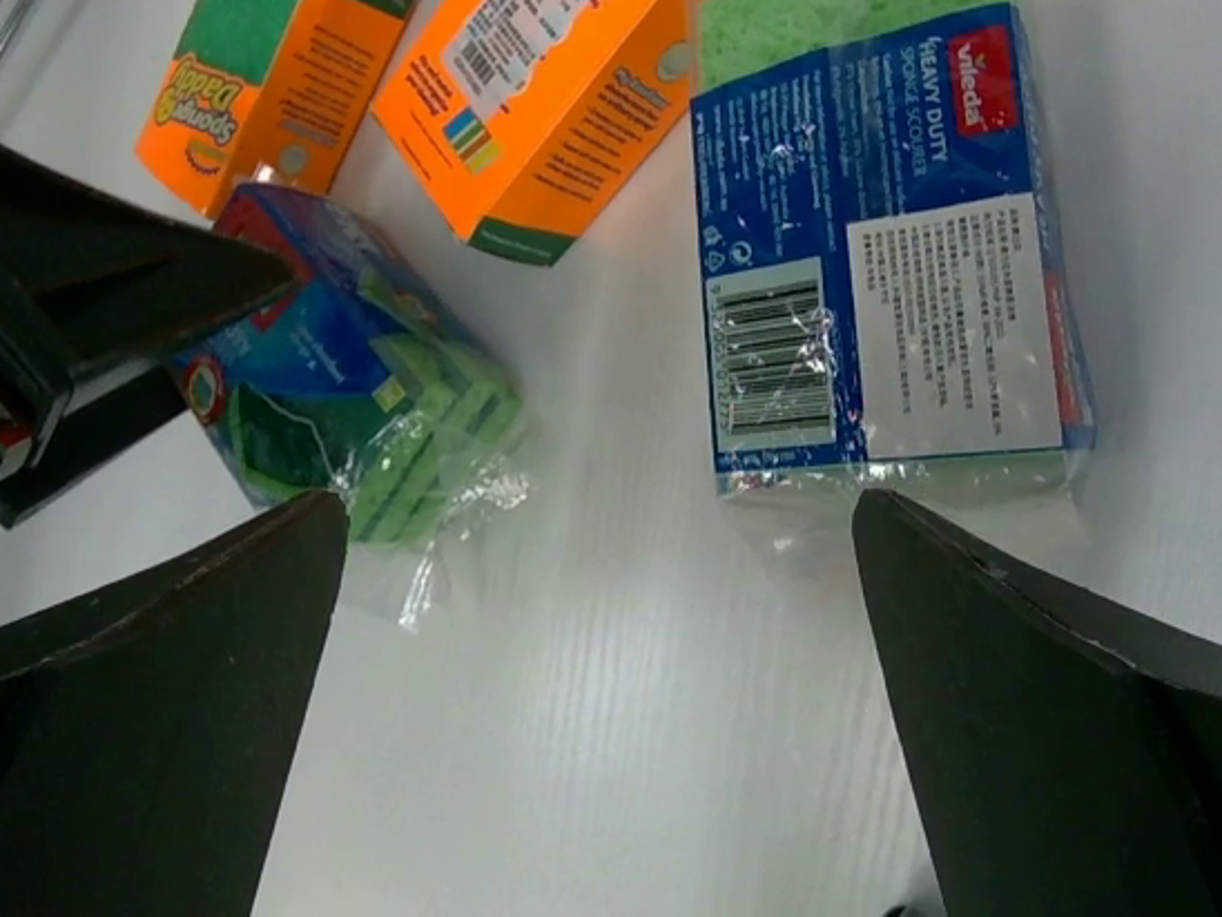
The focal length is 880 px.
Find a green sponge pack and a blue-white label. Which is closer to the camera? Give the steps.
Green sponge pack: pixel (353, 391), depth ≈ 26.5 cm
Blue-white label: pixel (888, 313), depth ≈ 17.8 cm
Compare the depths: 17.8 < 26.5
Answer: blue-white label
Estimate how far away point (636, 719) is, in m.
0.27
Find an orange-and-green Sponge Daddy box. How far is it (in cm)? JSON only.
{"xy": [297, 14], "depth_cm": 32.2}
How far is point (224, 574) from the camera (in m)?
0.11
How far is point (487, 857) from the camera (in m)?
0.29
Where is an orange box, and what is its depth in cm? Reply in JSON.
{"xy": [540, 85], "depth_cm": 25.6}
